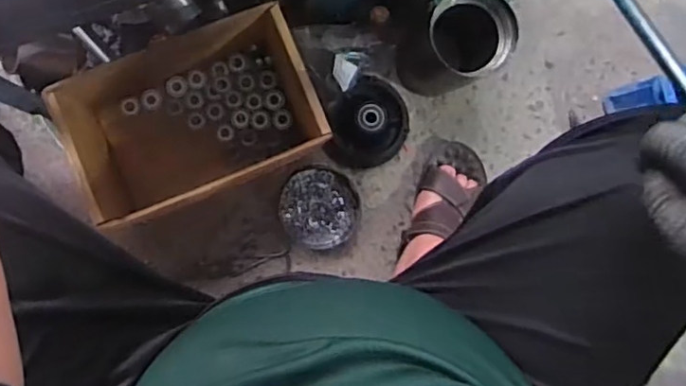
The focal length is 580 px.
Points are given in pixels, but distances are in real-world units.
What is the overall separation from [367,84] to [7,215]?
2.019ft

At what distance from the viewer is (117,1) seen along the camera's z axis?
0.80 meters

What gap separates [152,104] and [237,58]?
14.8 centimetres

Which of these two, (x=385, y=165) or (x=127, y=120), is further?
(x=385, y=165)

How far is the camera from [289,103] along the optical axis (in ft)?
2.82

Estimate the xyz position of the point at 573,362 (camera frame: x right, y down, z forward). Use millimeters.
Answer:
(198, 148, 547)

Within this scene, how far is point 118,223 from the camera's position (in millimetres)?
681

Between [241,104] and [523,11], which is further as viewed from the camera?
[523,11]

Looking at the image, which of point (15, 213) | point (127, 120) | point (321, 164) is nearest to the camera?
point (15, 213)

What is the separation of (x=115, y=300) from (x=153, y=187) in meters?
0.42

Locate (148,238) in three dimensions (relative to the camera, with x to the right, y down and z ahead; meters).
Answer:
(-0.308, 0.071, 0.889)

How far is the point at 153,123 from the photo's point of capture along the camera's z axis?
859 mm

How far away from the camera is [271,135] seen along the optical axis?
2.874 ft

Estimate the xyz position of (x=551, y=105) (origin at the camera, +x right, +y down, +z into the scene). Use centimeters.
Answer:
(33.6, -14.6, 100.3)

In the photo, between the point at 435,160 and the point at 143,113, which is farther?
the point at 435,160

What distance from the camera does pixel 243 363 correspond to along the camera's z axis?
0.40 meters

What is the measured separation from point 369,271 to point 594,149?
1.675 feet

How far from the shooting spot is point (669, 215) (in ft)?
1.21

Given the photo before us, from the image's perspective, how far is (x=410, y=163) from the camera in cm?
96.0

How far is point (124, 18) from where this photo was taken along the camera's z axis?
80.7 cm

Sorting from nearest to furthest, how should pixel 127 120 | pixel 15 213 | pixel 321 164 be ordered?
pixel 15 213, pixel 127 120, pixel 321 164

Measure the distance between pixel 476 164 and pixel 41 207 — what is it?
681 mm

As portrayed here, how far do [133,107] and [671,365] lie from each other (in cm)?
97.3
